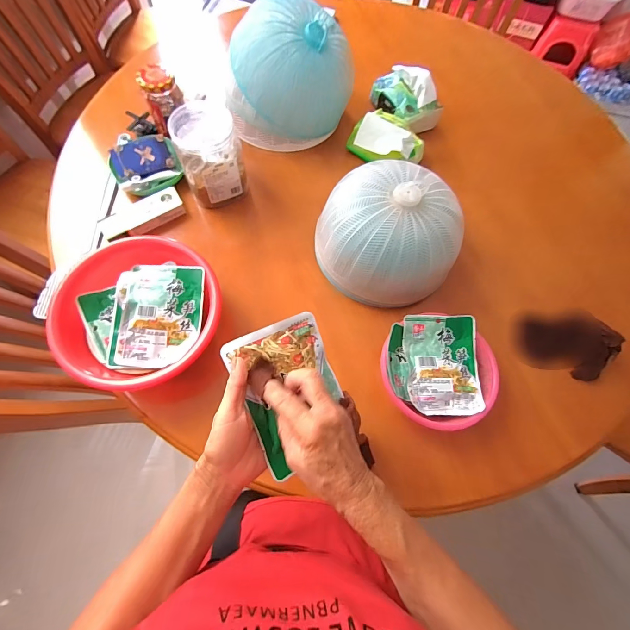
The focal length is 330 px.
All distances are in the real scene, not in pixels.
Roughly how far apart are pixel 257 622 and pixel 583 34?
8.919 feet

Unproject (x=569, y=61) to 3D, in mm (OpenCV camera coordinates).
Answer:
(1387, -1382, 1828)

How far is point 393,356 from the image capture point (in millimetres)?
502

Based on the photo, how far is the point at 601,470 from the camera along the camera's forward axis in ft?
3.682

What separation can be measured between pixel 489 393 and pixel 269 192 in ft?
1.705

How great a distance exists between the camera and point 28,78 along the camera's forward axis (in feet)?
3.404

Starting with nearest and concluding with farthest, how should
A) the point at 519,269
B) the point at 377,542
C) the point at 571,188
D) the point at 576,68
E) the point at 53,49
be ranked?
the point at 377,542
the point at 519,269
the point at 571,188
the point at 53,49
the point at 576,68

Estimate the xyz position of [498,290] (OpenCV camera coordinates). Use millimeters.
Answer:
(328, -43, 598)

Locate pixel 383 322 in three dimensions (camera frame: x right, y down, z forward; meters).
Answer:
(0.113, 0.013, 0.555)

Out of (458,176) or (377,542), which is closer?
(377,542)

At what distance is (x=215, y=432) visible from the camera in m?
0.309

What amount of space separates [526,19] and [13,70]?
2.389 meters

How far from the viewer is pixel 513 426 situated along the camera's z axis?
1.690 feet

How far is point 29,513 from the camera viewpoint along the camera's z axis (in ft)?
3.617

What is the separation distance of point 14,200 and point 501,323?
1.423 metres

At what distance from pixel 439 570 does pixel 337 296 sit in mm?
387

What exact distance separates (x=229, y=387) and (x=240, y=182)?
42.1 cm

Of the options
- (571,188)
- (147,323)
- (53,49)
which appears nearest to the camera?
(147,323)

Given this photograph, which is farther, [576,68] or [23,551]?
[576,68]

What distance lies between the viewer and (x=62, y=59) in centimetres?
110.3

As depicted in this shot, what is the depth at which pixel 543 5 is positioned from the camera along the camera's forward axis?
1.764 metres

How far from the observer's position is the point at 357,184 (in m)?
0.525

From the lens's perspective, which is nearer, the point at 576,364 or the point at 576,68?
the point at 576,364
